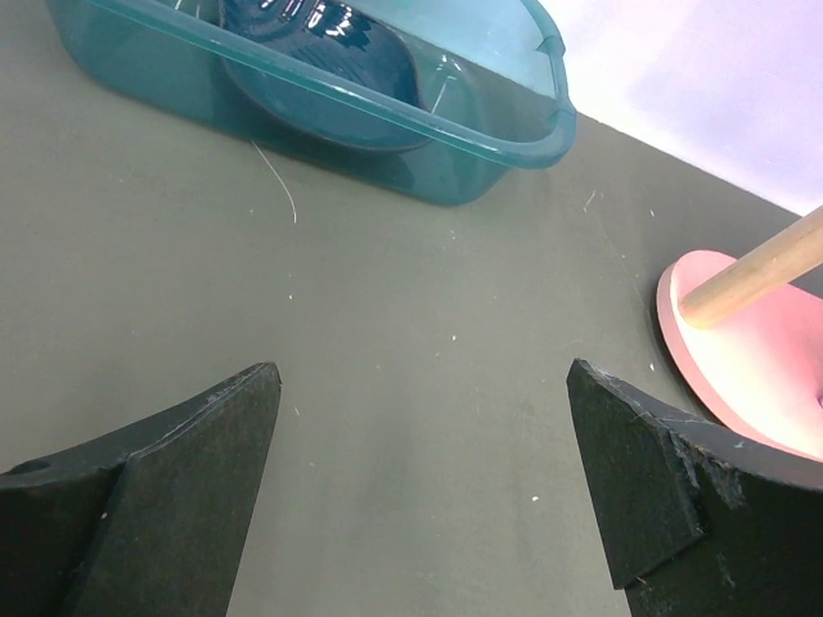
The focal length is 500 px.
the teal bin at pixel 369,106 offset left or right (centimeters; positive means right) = -3.0
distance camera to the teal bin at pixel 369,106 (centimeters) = 28.0
